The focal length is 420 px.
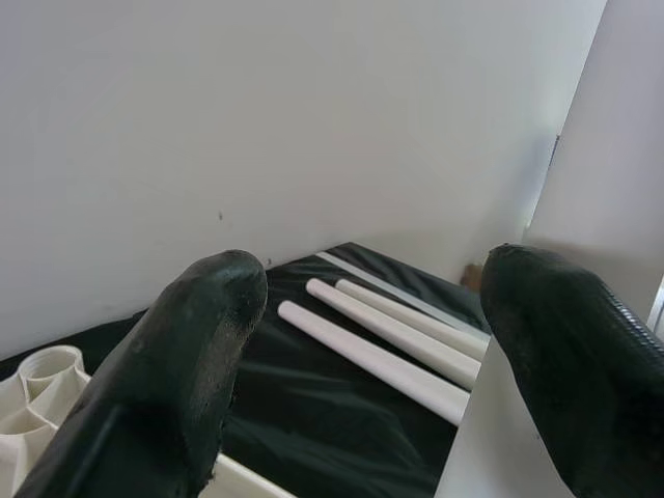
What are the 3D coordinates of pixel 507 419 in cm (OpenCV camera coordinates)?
(3.8, 3.8, 9.3)

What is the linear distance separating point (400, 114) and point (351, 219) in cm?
22.8

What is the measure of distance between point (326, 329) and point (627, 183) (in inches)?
20.93

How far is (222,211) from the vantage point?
0.64m

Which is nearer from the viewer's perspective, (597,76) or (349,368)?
(597,76)

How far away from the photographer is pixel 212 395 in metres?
0.07

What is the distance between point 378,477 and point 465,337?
26.2 centimetres

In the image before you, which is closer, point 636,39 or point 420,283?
point 636,39

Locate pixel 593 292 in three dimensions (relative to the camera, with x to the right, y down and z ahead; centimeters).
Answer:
(4.3, 0.7, 6.9)

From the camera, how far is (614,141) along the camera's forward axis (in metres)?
0.09

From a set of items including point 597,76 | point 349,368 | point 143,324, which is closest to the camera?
point 143,324

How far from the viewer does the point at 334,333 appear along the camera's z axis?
58.5 centimetres

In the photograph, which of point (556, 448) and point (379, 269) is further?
point (379, 269)

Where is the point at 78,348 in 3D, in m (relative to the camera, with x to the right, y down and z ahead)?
(-0.314, 0.124, 0.512)

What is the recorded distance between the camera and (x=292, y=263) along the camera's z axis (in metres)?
0.82

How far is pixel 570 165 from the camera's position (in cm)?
9.5

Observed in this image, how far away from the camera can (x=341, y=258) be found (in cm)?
84.8

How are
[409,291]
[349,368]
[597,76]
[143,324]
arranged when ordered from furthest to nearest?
[409,291]
[349,368]
[597,76]
[143,324]

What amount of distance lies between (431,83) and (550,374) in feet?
2.84

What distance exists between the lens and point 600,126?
0.299 ft

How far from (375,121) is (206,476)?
30.90 inches

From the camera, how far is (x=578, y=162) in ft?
0.31

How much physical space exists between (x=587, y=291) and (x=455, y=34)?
2.997 feet
